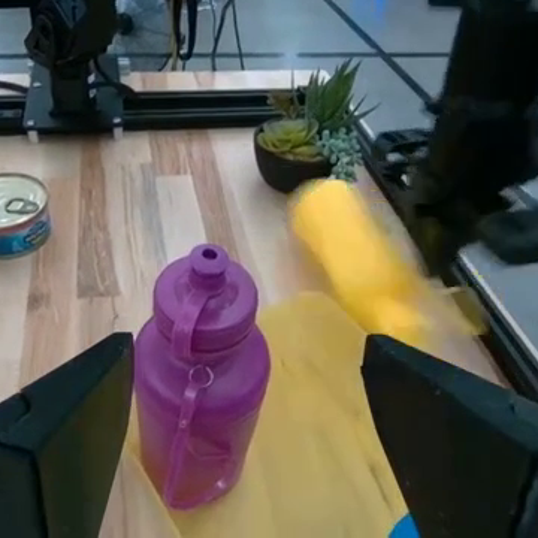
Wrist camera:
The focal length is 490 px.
<question>Distance between end-effector fingertips and the tin can at (2,202)? A rough figure will do.</question>
<answer>~425 mm.</answer>
<question>Is the purple bottle at (201,378) less than 240 mm away from the gripper tips or not?</question>
<answer>Yes.</answer>
